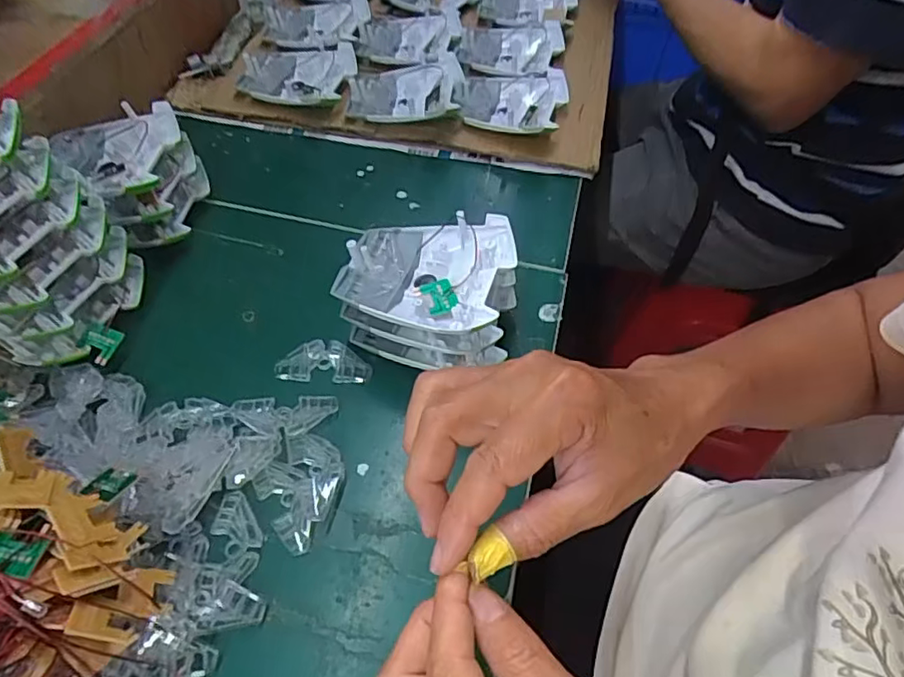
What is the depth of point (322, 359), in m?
0.41
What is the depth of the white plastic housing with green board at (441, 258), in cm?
38.7
